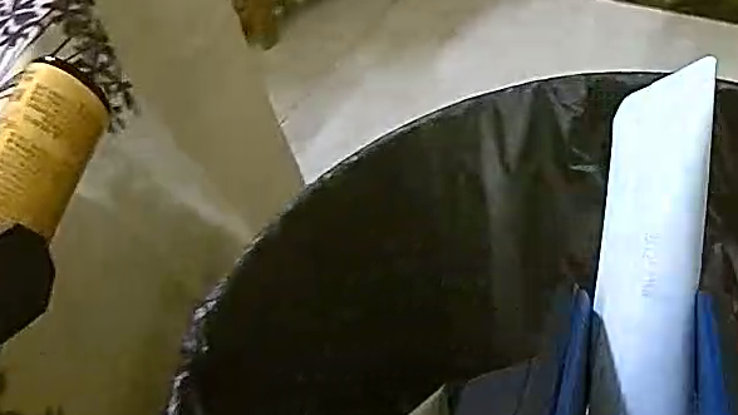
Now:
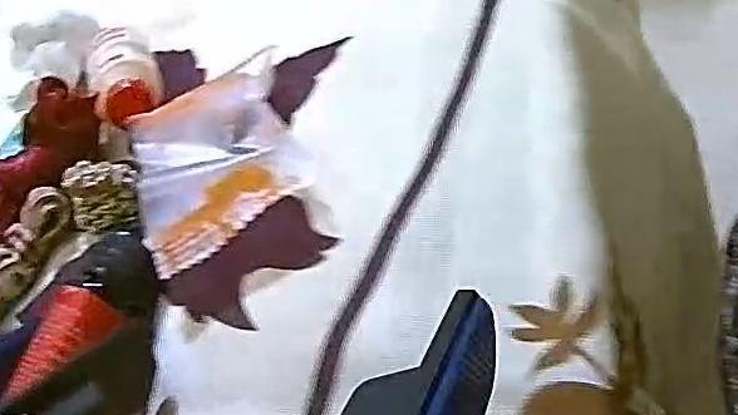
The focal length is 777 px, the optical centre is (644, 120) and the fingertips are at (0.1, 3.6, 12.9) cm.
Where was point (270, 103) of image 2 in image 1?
out of view
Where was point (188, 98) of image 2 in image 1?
out of view
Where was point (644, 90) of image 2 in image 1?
[122, 215]
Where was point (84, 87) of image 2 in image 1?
out of view
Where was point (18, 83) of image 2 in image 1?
out of view
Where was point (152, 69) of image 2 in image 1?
out of view
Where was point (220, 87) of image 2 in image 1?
out of view
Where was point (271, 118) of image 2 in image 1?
out of view
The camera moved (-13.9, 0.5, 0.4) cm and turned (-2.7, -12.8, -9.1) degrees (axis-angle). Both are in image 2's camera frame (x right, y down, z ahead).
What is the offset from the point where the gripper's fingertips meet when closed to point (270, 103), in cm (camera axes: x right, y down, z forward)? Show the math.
Match in image 1: out of view, so can't triangulate
Depth by eye ≈ 19.7 cm
Right of the camera ≈ -10.3 cm
Down from the camera ≈ -0.5 cm
From the fingertips = (right, down, depth) - fingertips = (-10.3, -0.5, 19.7) - (0.1, 3.6, 12.9) = (-10.4, -4.1, 6.8) cm
Between the fingers? no
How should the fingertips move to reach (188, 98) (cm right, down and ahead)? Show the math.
Match in image 1: out of view, so can't triangulate
Depth by eye ≈ 19.4 cm
Right of the camera ≈ -13.0 cm
Down from the camera ≈ -0.6 cm
From the fingertips = (right, down, depth) - fingertips = (-13.0, -0.6, 19.4) - (0.1, 3.6, 12.9) = (-13.1, -4.2, 6.5) cm
Between the fingers? no
